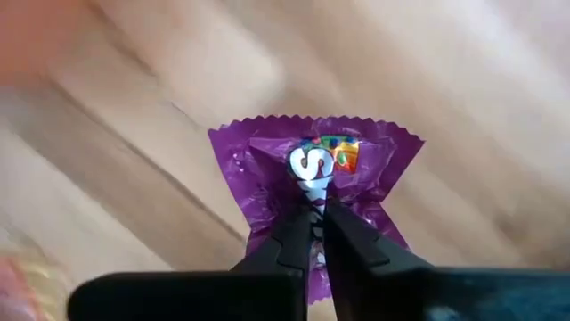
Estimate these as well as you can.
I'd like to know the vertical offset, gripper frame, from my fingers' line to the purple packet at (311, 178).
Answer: up: 1.5 centimetres
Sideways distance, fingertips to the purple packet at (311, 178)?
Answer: left: 0.4 centimetres
